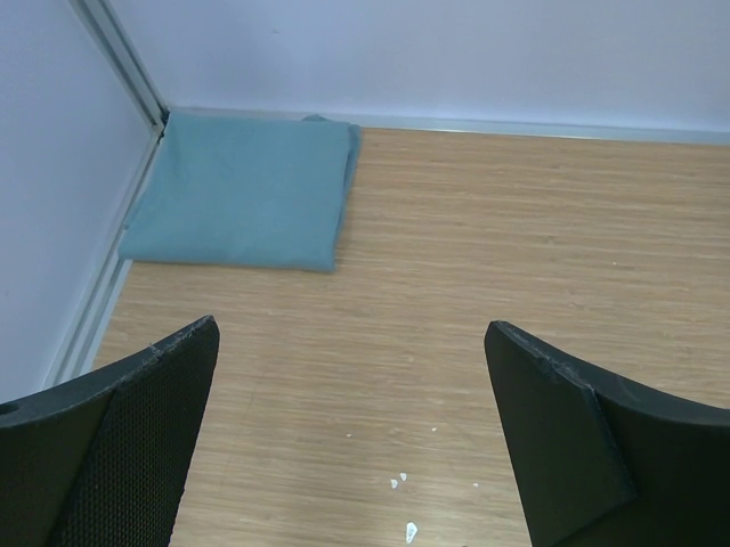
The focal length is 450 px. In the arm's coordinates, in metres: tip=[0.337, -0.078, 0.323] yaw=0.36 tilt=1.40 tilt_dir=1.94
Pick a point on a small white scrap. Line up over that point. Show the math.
Small white scrap: at (412, 529)
Spot straight below the gripper: (374, 460)
Offset right in the image ≈ 0.032 m
Offset up in the image ≈ -0.056 m
Image right, in the arm's axes = (cos(yaw), sin(yaw)) = (cos(0.36), sin(0.36)) = (0.936, 0.352)
Image up, in the arm's axes = (-sin(yaw), cos(yaw)) = (-0.352, 0.936)
Move = offset right * image right + offset up * image up = 0.032 * (0.936, 0.352) + (-0.056) * (-0.352, 0.936) = (0.050, -0.041) m
Goal = tip + move = (0.337, -0.078) + (0.050, -0.041) = (0.387, -0.119) m
Distance to move = sqrt(0.050^2 + (-0.041)^2) = 0.065 m
Lined up to begin with (within 0.02 m)? 0.065 >= 0.02, so no
